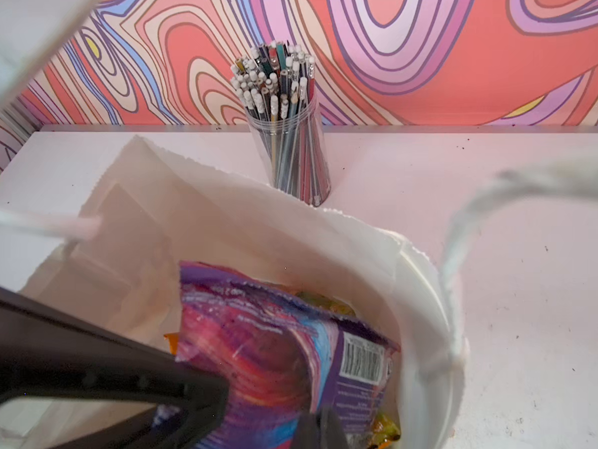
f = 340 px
Give me the depth of the spot at pixel 468,114.
51.7 cm.
Could you estimate how far the spot at pixel 159,422 is from the camera?
10.2 cm.
Checking: how far is the spot at pixel 528,119 from my camera right now?
49.8 cm.
Give me the depth of the spot at pixel 188,27.
52.0 cm.
How far is the spot at pixel 457,2 from where the picture was taken?
41.2 cm.
What's the camera's distance to the spot at pixel 29,385?
7.1 cm.
how far the spot at pixel 457,2 from the spot at pixel 159,422
49.8 cm.
Please report the distance between the lens and the spot at pixel 332,376.
14.6 cm.
